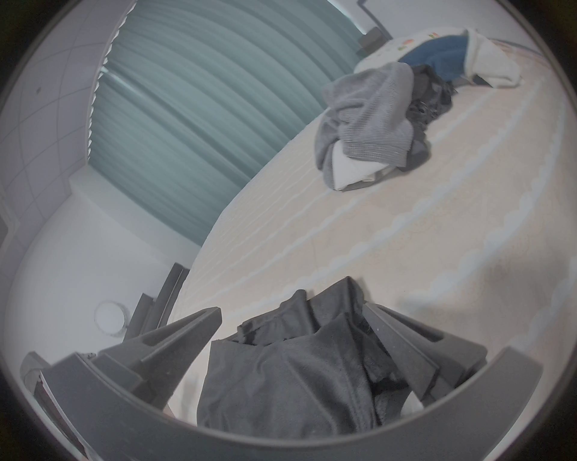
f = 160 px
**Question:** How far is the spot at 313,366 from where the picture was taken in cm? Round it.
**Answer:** around 10 centimeters

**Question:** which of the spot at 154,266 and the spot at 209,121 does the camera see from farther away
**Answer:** the spot at 154,266

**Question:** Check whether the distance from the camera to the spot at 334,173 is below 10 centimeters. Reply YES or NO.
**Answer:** NO

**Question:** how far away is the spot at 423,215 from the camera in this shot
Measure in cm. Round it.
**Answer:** around 13 centimeters

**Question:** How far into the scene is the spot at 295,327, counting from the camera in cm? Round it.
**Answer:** around 15 centimeters

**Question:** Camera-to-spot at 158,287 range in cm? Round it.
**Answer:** around 188 centimeters

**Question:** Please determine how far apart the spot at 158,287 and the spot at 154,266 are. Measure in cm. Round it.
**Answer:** around 34 centimeters

